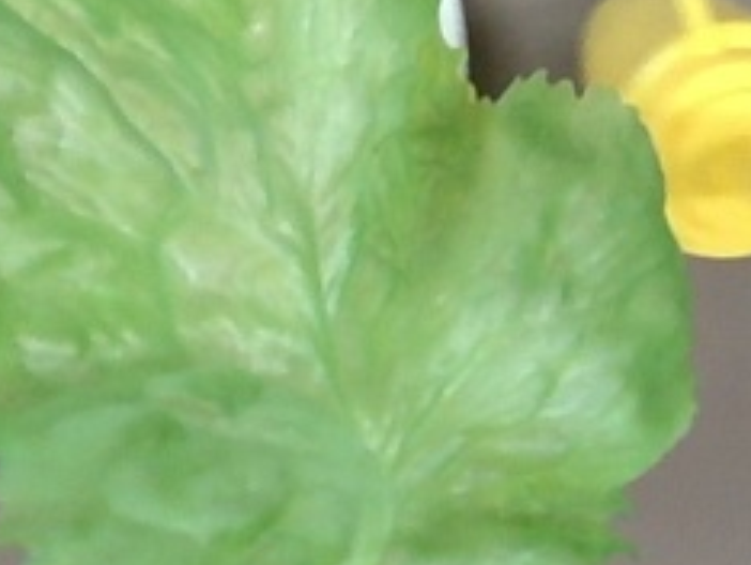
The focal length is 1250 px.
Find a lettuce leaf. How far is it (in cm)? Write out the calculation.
Position in the image: (309, 332)
Endpoints: (16, 544), (436, 1)
Span in pixels = sqrt((436 - 16)**2 + (544 - 1)**2) = 686 px
Actual span ~ 7.4 cm
Distance from the camera = focal length * actual span / span in pixels = 1250 * 7.4 / 686 = 13.5 cm
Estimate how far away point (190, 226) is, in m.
0.13
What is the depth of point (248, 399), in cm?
13.3
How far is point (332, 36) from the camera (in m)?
0.13
